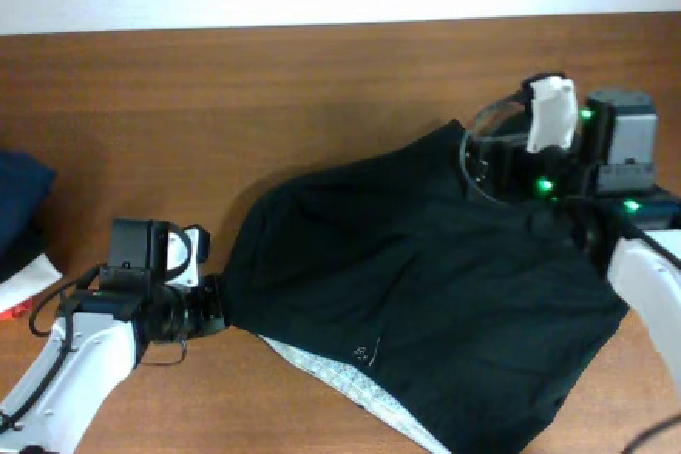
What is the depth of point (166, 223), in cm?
72.4
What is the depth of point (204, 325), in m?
0.789
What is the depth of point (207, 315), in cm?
78.8
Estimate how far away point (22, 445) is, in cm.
45.2
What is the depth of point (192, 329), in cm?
78.3
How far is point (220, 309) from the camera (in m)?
0.782
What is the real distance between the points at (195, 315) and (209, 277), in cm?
4.6
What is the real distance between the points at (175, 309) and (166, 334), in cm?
2.8
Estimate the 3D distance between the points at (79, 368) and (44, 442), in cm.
8.7
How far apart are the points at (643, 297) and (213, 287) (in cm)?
44.1
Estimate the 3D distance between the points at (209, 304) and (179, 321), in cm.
4.6
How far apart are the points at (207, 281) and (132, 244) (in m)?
0.124
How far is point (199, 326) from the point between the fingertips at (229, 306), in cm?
10.3
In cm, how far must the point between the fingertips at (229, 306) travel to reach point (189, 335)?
10.3
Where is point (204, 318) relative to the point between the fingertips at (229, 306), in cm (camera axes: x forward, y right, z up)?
-10.2, -1.3, -0.3
